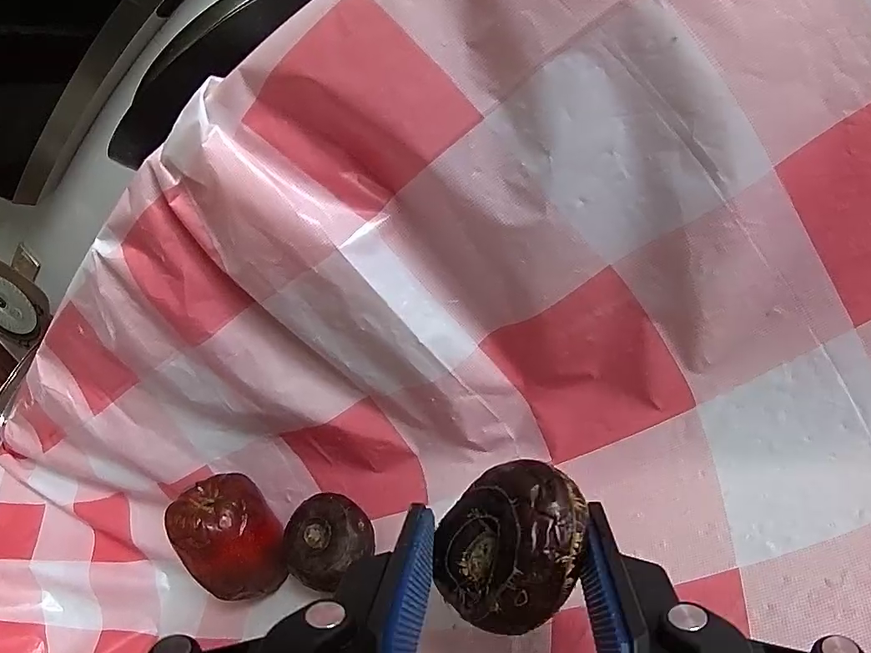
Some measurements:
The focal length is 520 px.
As the image shows it, is the larger dark brown round fruit at pixel x=514, y=558 left or right of the small brown fruit at pixel x=330, y=541?
Right.
To reach the red fruit at pixel x=226, y=537, which way would the larger dark brown round fruit at pixel x=514, y=558 need to slide across the image, right or left?
Left.
Would the larger dark brown round fruit at pixel x=514, y=558 turn out too wide for fingers spreading to 2 inches?
Nope.
Compared with the larger dark brown round fruit at pixel x=514, y=558, is the small brown fruit at pixel x=330, y=541 closer to the camera or farther from it?
Farther.
Okay, so there's the red fruit at pixel x=226, y=537. Is the larger dark brown round fruit at pixel x=514, y=558 farther from the camera than that, or closer?
Closer.
